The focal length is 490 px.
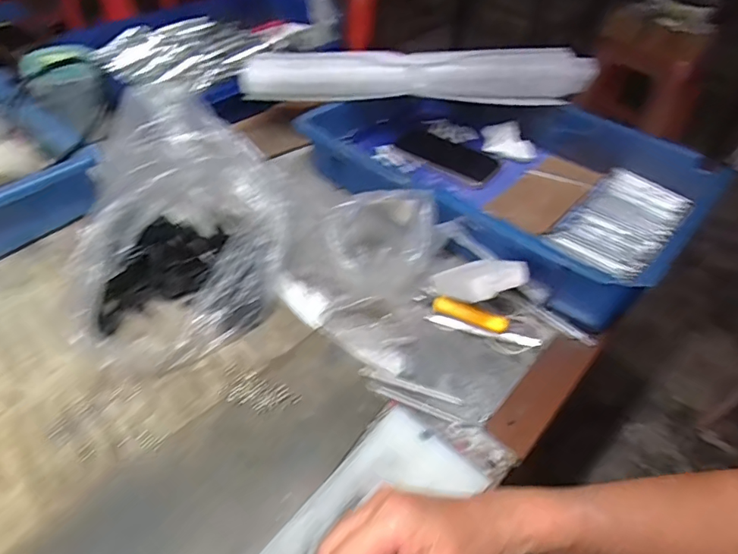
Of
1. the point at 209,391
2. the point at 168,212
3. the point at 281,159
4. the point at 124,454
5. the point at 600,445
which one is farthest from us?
the point at 600,445

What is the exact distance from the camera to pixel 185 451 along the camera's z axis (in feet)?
1.233

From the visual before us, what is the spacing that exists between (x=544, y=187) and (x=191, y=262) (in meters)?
0.429

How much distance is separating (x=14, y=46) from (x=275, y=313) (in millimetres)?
2098

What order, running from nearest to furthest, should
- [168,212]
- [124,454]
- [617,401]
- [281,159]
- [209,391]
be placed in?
[124,454] < [209,391] < [168,212] < [281,159] < [617,401]

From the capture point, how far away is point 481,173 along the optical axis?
68.7 cm

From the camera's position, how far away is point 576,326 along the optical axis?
0.470 metres

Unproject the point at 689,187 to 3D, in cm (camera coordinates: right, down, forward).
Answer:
(37.1, -10.4, 56.6)

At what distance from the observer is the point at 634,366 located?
1184 mm

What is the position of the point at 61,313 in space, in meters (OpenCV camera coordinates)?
(-0.292, 0.034, 0.464)

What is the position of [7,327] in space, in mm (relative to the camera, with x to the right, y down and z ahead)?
(-334, 47, 451)

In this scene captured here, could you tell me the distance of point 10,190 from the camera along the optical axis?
475 millimetres

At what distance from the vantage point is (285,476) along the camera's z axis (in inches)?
14.37

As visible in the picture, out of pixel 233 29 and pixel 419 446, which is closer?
pixel 419 446

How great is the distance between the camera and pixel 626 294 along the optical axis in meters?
0.413

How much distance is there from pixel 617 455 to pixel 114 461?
0.981 meters

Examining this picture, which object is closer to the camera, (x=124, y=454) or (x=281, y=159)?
(x=124, y=454)

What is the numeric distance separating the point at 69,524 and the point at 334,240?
11.37 inches

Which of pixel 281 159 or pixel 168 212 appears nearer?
pixel 168 212

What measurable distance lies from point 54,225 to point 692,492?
0.603 metres

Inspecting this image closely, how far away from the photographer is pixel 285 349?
0.449 metres

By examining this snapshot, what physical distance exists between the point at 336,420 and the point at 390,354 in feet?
0.264

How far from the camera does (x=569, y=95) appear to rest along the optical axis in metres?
0.609
